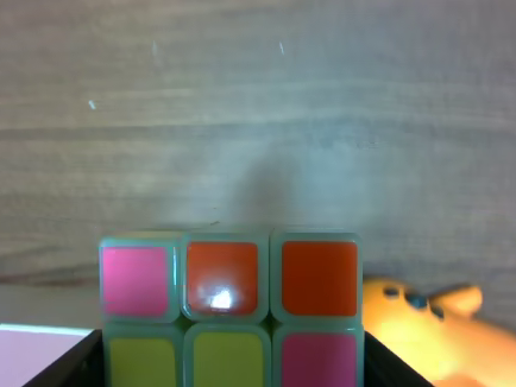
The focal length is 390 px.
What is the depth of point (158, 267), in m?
0.082
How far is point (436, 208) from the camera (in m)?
0.269
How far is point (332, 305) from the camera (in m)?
0.077
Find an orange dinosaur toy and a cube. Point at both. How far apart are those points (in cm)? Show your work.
Orange dinosaur toy: at (508, 379), depth ≈ 21.0 cm
Cube: at (227, 349), depth ≈ 7.9 cm
Offset in the image plane ≈ 16.8 cm
Depth offset = 21.0 - 7.9 = 13.1 cm
Distance = √(offset in the image plane² + depth offset²) = √(16.8² + 13.1²) = 21.3 cm
